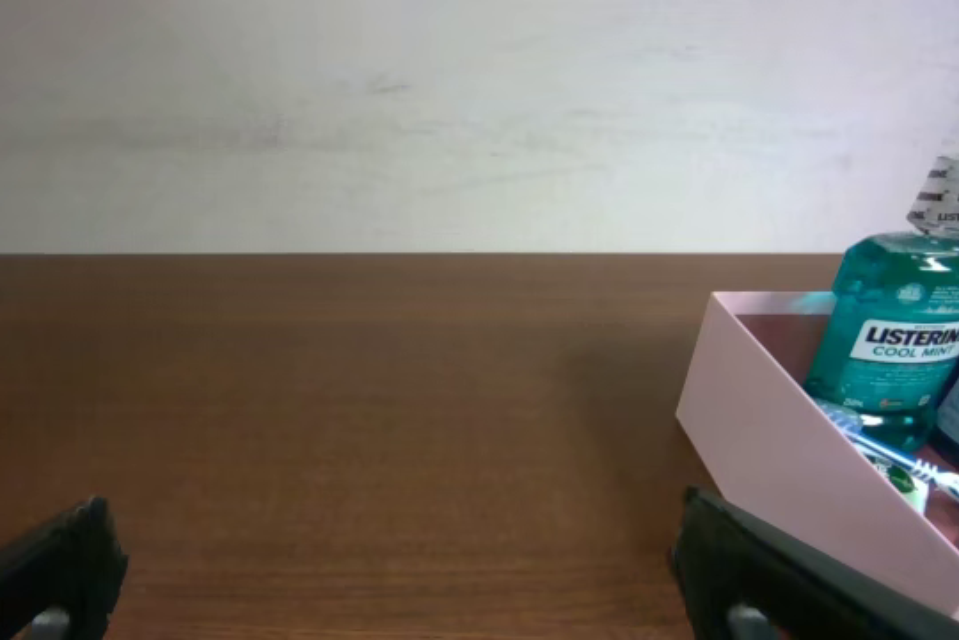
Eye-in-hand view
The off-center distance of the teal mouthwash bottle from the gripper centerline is 26 centimetres right.
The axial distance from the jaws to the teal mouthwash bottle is 19 centimetres.
